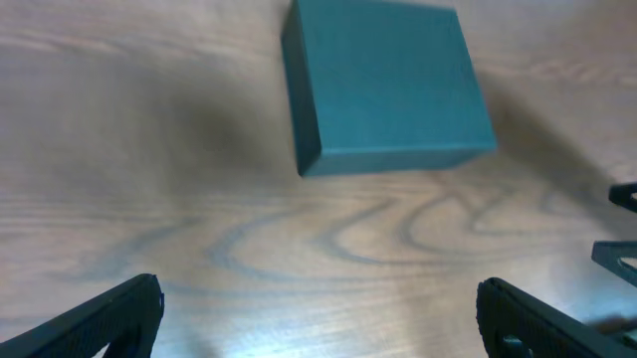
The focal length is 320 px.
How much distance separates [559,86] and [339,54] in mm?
450

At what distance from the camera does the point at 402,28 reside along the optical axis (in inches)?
13.78

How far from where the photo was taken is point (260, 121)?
1.184 feet

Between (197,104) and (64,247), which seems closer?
(64,247)

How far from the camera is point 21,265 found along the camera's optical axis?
0.864ft

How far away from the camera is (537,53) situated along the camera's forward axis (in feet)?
1.799

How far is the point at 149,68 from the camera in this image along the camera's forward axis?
33.8cm

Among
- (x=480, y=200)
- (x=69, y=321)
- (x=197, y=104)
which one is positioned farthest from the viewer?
(x=480, y=200)

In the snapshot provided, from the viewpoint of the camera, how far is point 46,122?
0.969 ft

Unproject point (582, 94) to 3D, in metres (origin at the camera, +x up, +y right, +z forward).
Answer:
(0.148, 0.455, 0.556)

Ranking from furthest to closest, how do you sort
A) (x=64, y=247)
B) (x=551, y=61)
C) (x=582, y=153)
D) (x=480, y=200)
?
(x=551, y=61)
(x=582, y=153)
(x=480, y=200)
(x=64, y=247)

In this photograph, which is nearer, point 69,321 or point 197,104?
point 69,321

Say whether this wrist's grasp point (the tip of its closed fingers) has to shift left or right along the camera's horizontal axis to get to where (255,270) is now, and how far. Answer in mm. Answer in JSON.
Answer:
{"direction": "left", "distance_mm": 64}

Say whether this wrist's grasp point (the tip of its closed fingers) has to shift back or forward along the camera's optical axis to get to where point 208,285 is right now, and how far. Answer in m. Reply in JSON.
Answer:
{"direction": "forward", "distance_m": 0.206}

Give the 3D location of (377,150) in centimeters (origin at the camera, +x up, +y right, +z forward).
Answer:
(2.7, 5.3, 30.2)

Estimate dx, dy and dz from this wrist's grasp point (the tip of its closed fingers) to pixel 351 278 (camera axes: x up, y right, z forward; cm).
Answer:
(-7.2, 3.4, 25.0)

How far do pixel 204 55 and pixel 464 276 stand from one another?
1.307 ft

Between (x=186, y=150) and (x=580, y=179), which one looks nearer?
(x=186, y=150)

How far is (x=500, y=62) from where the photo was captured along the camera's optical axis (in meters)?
0.512

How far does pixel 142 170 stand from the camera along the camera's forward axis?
310mm

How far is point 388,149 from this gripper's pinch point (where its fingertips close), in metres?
0.229

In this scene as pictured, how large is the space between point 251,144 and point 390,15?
0.678ft

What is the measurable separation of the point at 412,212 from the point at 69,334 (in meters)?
0.364

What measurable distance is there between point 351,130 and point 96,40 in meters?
0.280

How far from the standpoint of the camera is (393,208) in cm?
38.3

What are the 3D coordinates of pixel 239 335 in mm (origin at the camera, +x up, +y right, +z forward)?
(-145, -76, 298)

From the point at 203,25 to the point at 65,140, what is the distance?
190 millimetres
